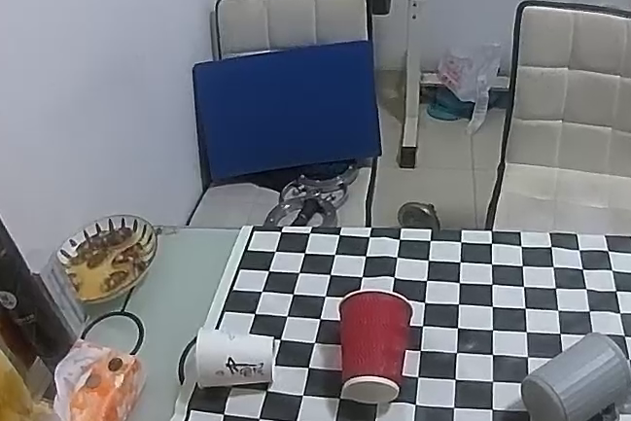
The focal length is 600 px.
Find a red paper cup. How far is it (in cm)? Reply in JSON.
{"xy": [372, 345], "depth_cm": 66.5}
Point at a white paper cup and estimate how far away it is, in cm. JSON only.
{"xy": [231, 358], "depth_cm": 66.5}
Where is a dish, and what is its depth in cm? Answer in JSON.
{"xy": [104, 256], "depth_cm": 84.6}
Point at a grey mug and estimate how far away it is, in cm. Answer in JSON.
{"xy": [574, 387], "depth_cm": 60.7}
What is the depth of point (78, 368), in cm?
63.1
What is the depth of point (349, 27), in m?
1.42
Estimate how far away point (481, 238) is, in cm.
88.1
